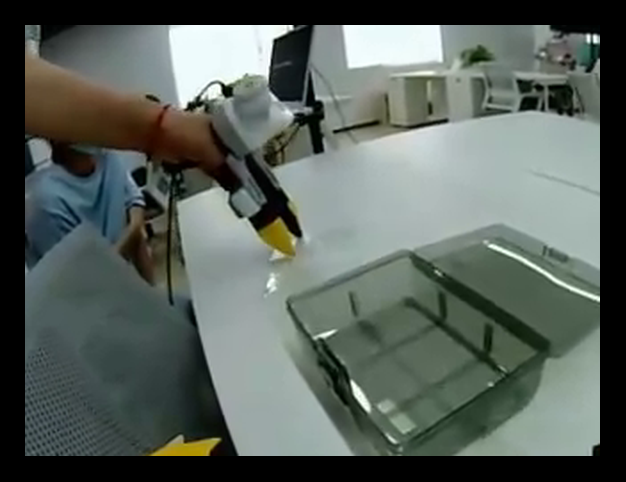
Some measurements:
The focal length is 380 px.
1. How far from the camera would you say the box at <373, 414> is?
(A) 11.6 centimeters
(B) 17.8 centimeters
(B)
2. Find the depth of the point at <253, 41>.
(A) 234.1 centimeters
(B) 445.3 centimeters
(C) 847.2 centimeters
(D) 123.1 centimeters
(B)
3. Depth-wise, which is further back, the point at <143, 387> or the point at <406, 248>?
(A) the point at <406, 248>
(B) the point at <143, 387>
(A)
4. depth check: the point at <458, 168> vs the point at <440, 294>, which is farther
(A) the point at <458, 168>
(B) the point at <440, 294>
(A)
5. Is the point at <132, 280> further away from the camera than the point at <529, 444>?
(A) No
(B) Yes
(B)
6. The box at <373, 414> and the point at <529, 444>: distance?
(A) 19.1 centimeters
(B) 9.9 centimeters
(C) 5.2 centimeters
(B)
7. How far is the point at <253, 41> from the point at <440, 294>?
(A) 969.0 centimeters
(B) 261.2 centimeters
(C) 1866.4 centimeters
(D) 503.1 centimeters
(D)
